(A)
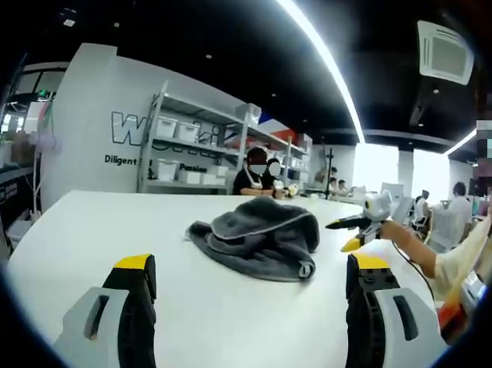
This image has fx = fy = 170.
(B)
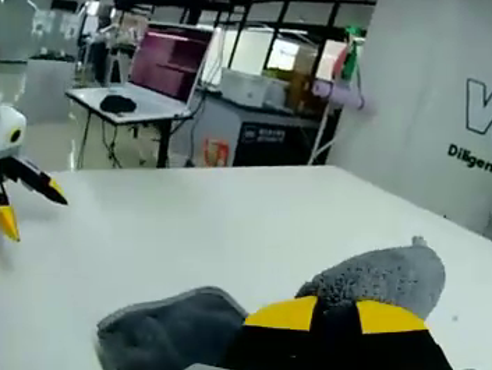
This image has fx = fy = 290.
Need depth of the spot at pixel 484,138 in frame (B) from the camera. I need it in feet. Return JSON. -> {"value_ft": 6}
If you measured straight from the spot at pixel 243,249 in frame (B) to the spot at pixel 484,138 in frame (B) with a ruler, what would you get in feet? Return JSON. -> {"value_ft": 8}
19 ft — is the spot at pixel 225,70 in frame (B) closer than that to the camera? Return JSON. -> {"value": true}
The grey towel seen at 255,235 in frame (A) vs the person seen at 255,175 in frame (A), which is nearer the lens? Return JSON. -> {"value": "grey towel"}
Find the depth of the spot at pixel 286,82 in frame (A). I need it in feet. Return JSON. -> {"value_ft": 9}
